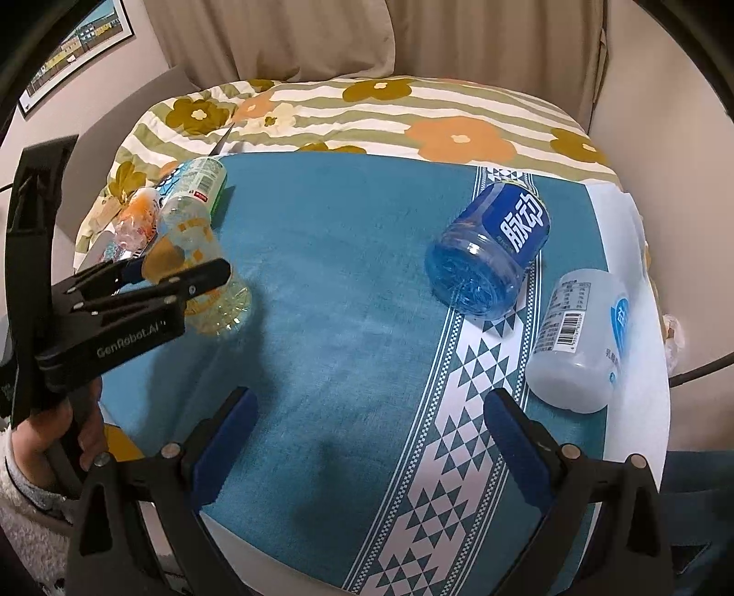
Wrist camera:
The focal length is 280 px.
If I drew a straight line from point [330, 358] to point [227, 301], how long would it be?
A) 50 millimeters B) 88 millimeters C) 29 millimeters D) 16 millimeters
B

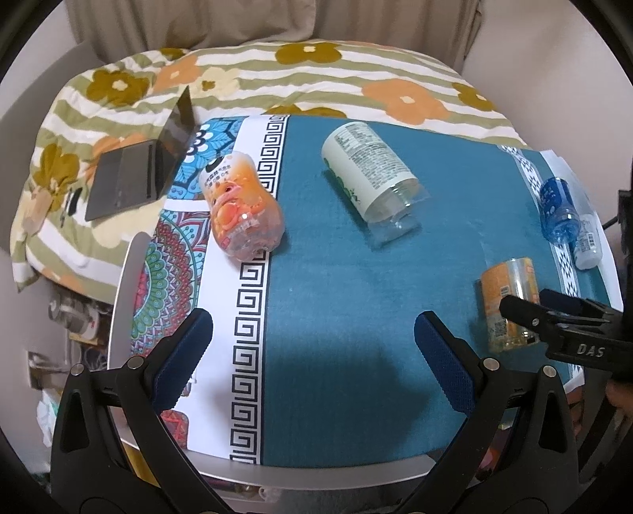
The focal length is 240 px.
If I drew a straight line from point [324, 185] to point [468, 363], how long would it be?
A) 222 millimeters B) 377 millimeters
A

